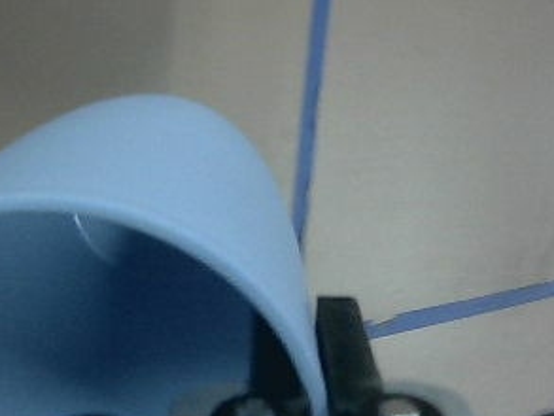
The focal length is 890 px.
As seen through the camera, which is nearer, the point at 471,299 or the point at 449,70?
the point at 449,70

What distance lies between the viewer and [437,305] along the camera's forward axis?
17.53 inches

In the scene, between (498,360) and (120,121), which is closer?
(120,121)

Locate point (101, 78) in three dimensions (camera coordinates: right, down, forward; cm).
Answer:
(-5.7, -4.2, 28.3)

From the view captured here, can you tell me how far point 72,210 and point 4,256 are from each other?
80 millimetres

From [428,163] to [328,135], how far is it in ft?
0.233

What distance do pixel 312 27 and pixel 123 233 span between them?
5.41 inches

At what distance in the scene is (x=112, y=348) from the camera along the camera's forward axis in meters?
0.219

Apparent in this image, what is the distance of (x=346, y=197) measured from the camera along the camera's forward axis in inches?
14.95

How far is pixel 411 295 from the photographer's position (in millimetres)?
428

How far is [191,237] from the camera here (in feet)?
0.440

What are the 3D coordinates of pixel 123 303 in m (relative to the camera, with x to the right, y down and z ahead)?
(-0.040, 0.025, 0.232)

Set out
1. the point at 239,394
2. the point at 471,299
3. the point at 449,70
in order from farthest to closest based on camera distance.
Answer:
the point at 471,299 > the point at 449,70 > the point at 239,394

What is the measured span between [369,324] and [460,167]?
8.8 centimetres

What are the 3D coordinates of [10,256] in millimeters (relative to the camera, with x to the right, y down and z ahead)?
(-62, 11, 205)

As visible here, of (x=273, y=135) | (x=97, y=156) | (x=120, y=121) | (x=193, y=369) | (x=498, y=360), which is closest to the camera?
(x=97, y=156)

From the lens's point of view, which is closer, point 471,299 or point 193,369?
point 193,369

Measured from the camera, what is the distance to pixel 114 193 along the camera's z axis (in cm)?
13.5

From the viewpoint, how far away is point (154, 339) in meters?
0.228

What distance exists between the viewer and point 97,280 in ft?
0.760

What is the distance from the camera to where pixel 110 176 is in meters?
0.141

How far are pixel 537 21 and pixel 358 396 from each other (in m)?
0.366

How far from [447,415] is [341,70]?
255 millimetres
